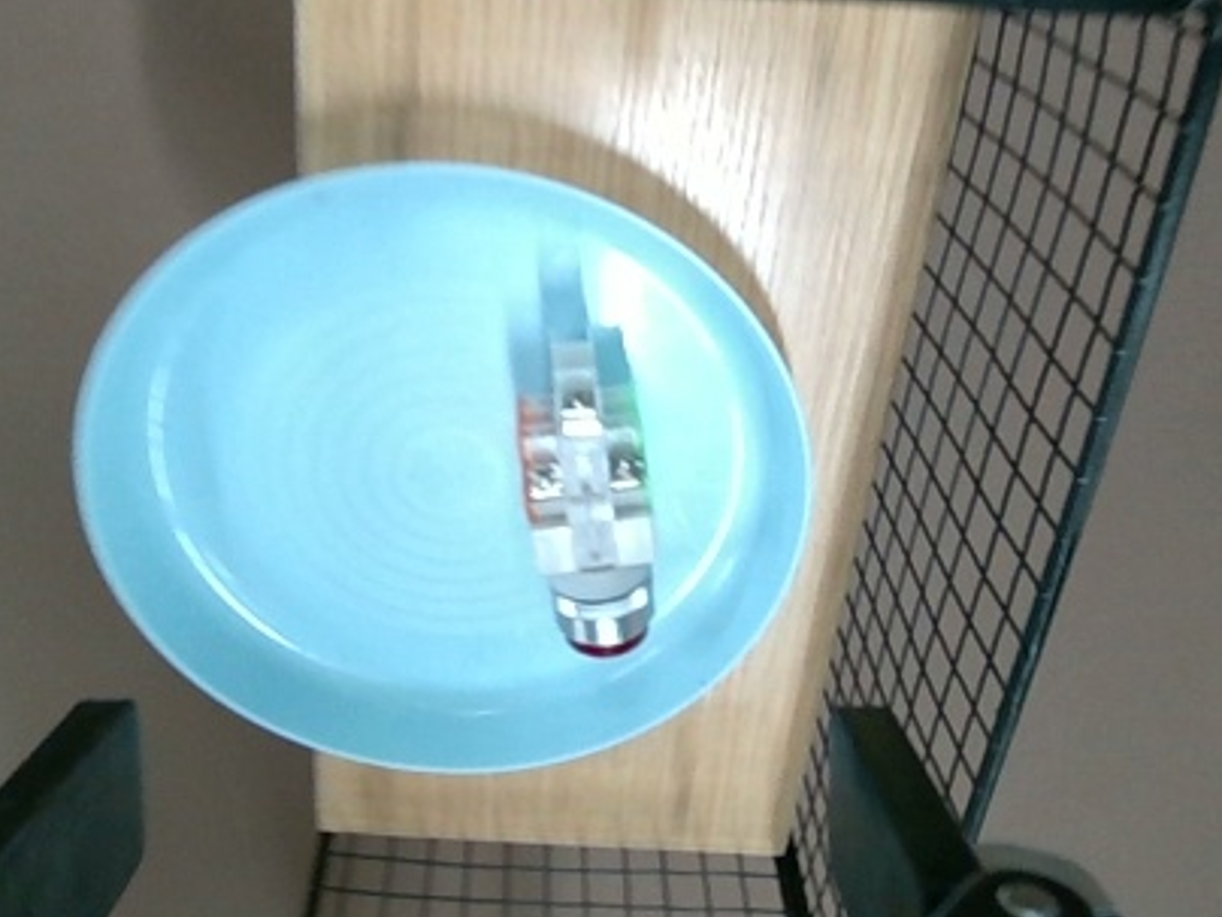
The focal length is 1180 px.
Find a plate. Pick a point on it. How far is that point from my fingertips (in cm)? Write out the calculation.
Where the fingertips would meet: pixel (486, 771), depth ≈ 16.4 cm
Plate: pixel (297, 479), depth ≈ 31.8 cm
Forward = object depth − fingertip depth = 31.8 − 16.4 = 15.4 cm
Right of the fingertips ≈ -6.1 cm
Down from the fingertips ≈ -2.1 cm
Straight-line distance = √(forward² + right² + down²) = √(15.4² + (-6.1)² + (-2.1)²) = 16.7 cm
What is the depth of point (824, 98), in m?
0.275
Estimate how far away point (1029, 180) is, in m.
0.450
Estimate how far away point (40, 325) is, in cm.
47.1
